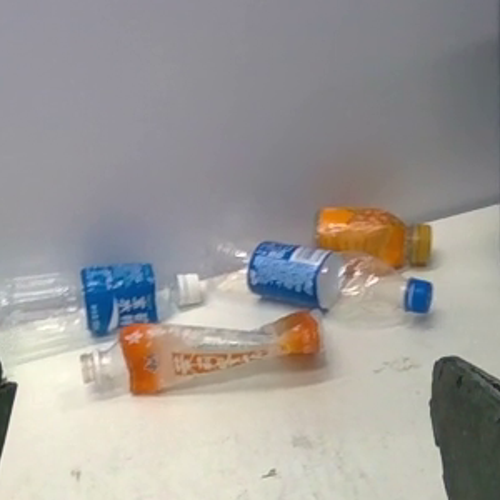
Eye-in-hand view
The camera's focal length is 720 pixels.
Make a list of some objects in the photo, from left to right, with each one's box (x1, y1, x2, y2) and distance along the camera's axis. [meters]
- orange plastic bottle: [80, 312, 322, 395]; 0.614 m
- clear bottle blue label: [82, 263, 158, 335]; 0.687 m
- clear bottle blue label: [248, 242, 332, 308]; 0.681 m
- orange plastic bottle: [315, 207, 432, 268]; 0.712 m

